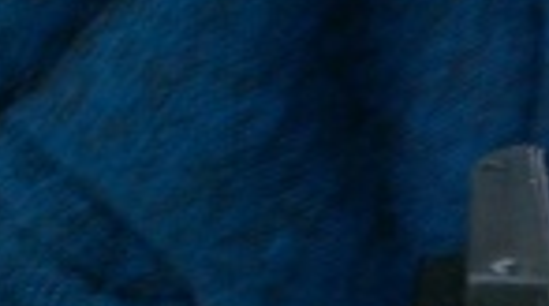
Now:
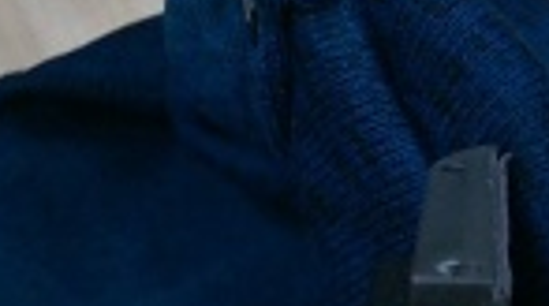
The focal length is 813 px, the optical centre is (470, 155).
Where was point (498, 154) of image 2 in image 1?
moved
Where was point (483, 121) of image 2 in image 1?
moved
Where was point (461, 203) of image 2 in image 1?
on the gripper
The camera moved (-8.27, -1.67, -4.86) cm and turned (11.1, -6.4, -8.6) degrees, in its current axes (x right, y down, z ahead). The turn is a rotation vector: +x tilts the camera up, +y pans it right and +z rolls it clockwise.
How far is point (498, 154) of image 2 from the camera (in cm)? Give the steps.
Match in image 1: it moved, so can't triangulate
Depth by eye ≈ 10.8 cm
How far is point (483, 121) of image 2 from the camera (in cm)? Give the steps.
Match in image 1: it moved, so can't triangulate
Depth by eye ≈ 11.5 cm
